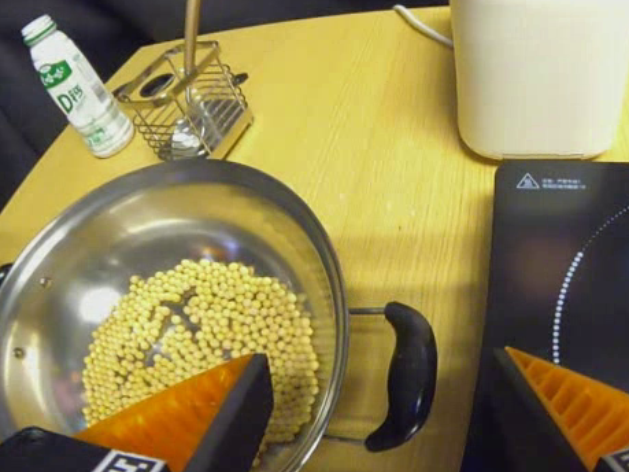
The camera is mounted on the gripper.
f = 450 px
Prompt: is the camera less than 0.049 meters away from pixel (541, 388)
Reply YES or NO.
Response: NO

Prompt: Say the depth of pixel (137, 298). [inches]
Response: 12.7 inches

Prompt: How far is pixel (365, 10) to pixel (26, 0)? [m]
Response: 0.644 meters

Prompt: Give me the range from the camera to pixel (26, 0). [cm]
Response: 58.3 centimeters

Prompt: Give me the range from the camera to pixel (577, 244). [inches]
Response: 8.6 inches

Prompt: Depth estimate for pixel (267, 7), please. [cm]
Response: 66.7 centimeters

